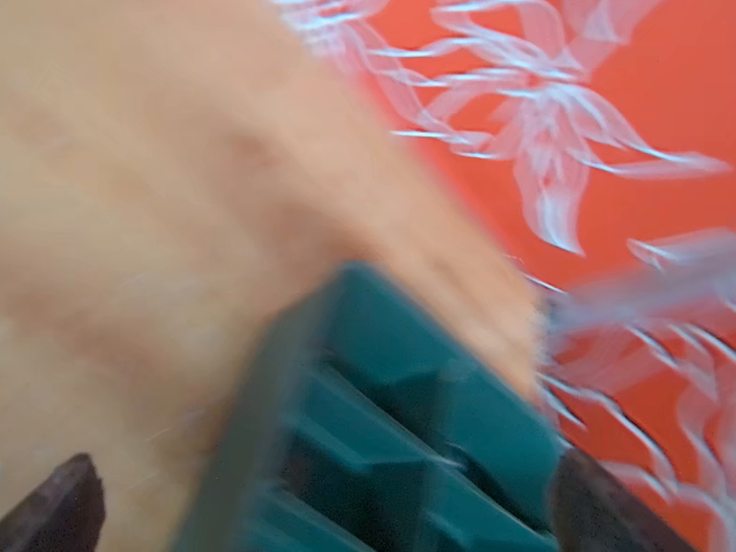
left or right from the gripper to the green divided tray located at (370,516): right
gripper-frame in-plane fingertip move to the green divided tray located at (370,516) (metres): right: 0.029, then down: 0.210
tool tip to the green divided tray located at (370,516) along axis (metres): 0.121
